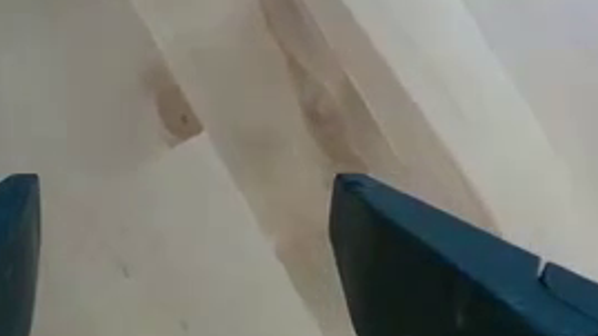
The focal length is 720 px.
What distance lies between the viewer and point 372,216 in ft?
0.339

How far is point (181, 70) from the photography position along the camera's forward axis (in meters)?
0.191

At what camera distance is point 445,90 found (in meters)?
0.218

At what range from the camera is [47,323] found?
171 mm

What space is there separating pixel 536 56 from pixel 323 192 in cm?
7.9

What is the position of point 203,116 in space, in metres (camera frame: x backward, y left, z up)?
(-0.191, 0.026, 0.014)

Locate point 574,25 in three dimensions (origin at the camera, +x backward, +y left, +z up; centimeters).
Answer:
(-23.6, -8.0, 4.3)

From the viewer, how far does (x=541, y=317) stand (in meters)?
0.074

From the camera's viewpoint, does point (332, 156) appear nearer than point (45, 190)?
No

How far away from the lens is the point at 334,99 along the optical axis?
20.6cm

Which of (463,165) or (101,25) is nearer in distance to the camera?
(101,25)

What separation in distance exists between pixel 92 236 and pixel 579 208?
0.452ft

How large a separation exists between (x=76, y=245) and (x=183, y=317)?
1.26 inches

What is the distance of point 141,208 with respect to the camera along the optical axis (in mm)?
182

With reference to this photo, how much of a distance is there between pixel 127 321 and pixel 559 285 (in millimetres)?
120

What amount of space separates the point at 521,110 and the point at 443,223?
0.139m

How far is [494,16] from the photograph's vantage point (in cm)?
22.7

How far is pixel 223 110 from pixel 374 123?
4.3 centimetres

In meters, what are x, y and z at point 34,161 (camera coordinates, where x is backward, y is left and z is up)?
(-0.174, 0.066, 0.001)

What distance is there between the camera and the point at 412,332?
0.312ft
